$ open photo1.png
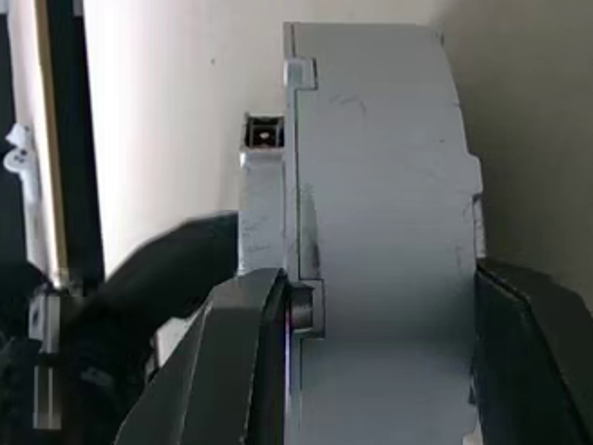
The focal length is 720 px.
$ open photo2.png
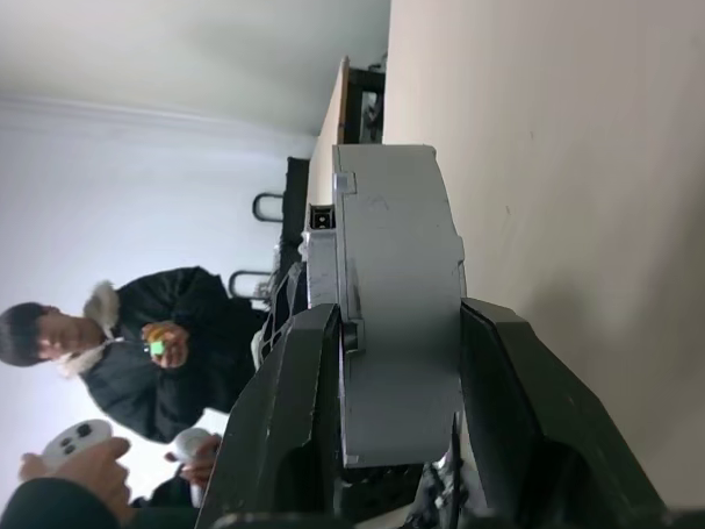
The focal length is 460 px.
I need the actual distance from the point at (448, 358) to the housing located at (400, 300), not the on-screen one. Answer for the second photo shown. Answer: 1.6 cm
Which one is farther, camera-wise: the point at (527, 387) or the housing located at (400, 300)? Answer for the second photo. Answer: the housing located at (400, 300)
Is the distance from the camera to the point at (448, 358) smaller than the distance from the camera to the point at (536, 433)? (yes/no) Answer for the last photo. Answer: no
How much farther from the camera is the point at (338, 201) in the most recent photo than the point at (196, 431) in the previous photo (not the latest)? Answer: 4.1 cm
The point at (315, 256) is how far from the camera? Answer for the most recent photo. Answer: 11.1 cm
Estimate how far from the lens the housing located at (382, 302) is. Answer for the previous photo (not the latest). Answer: 9.3 cm
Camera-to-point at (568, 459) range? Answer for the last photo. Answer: 6.2 cm
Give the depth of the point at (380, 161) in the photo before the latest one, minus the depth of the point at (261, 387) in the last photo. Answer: 2.9 cm
